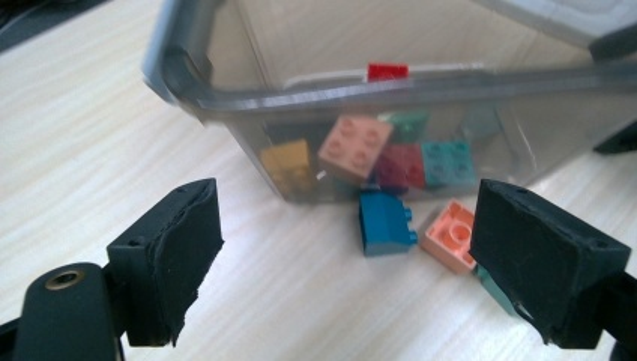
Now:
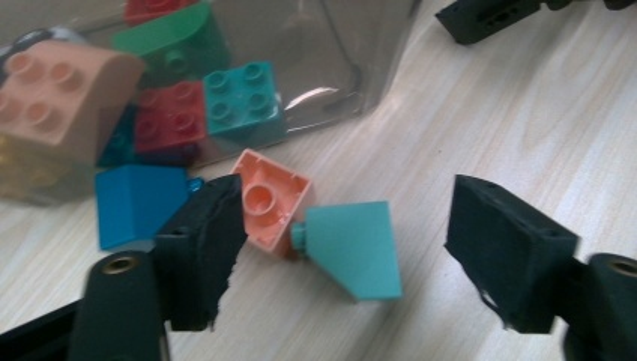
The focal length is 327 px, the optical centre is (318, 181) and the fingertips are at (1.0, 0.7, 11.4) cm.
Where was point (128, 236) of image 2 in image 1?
[385, 237]
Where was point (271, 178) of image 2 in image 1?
[468, 221]
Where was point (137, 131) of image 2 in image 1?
[382, 171]
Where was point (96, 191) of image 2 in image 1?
[361, 205]
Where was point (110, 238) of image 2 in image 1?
[372, 236]
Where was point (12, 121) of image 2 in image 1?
[338, 157]
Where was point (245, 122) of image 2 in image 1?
[451, 180]
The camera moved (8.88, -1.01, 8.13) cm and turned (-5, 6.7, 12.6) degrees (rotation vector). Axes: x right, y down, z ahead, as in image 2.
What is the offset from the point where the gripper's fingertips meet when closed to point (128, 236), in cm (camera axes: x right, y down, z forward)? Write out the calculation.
Match in image 1: (385, 237)
Lens distortion: small
Corrected for the turn = (385, 237) rotated by (5, -6.7, -12.6) degrees = (353, 196)
Parallax in x = 353 - 128 = 225 px
Pixels from centre = 353 - 318 = 35 px
Depth = (focal length * move right - pixels from centre * move ahead) / parallax = (327 * 8.88 - 35 * 8.13) / 225 = (2903.76 - 284.55) / 225 = 2619.21 / 225 = 11.6 cm
Right of the camera = (x - centre x) * depth / focal length = (128 - 318) * 11.6 / 327 = -6.7 cm
Down from the camera = (y - centre y) * depth / focal length = (236 - 181) * 11.6 / 327 = 2.0 cm
From the fingertips = (right, down, depth) - fingertips = (-6.7, 2.0, 11.6) - (1.0, 0.7, 11.4) = (-7.7, 1.3, 0.2) cm
Is that point where the fingertips would close? no
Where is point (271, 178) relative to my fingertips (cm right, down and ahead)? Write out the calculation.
Match in image 1: (468, 221)
Lens distortion: small
Corrected for the turn = (468, 221) rotated by (5, -6.7, -12.6) degrees = (426, 163)
Parallax in x = 426 - 271 = 155 px
Pixels from centre = 426 - 318 = 108 px
Depth = (focal length * move right - pixels from centre * move ahead) / parallax = (327 * 8.88 - 108 * 8.13) / 155 = (2903.76 - 878.04) / 155 = 2025.72 / 155 = 13.1 cm
Right of the camera = (x - centre x) * depth / focal length = (271 - 318) * 13.1 / 327 = -1.9 cm
Down from the camera = (y - centre y) * depth / focal length = (178 - 181) * 13.1 / 327 = -0.1 cm
From the fingertips = (right, down, depth) - fingertips = (-1.9, -0.1, 13.1) - (1.0, 0.7, 11.4) = (-2.9, -0.8, 1.7) cm
Is that point where the fingertips would close? no
